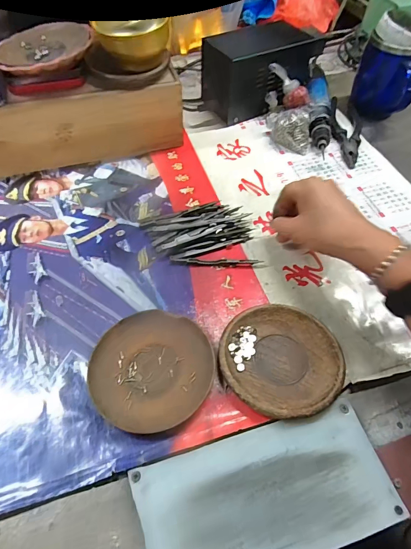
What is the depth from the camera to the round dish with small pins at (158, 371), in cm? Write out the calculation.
Opposite edges: (87, 371), (216, 371)
True size across the line of sight ≈ 12.3 cm
Size in pixels = 216 - 87 = 129 px
Focal length ≈ 340 px
Distance = focal length × true size / size in pixels = 340 × 12.3 / 129 = 32.4 cm
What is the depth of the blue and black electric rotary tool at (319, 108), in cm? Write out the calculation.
Opposite edges: (316, 58), (318, 152)
True size across the line of sight ≈ 16.0 cm
Size in pixels = √((318 - 316)² + (152 - 58)²) = 94 px
Distance = focal length × true size / size in pixels = 340 × 16.0 / 94 = 57.9 cm
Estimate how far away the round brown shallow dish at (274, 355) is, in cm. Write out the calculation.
Opposite edges: (218, 362), (345, 362)
True size across the line of sight ≈ 12.3 cm
Size in pixels = 345 - 218 = 127 px
Distance = focal length × true size / size in pixels = 340 × 12.3 / 127 = 32.9 cm
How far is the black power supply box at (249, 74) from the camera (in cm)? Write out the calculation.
Opposite edges: (201, 47), (324, 47)
True size across the line of sight ≈ 20.3 cm
Size in pixels = 324 - 201 = 123 px
Distance = focal length × true size / size in pixels = 340 × 20.3 / 123 = 56.1 cm
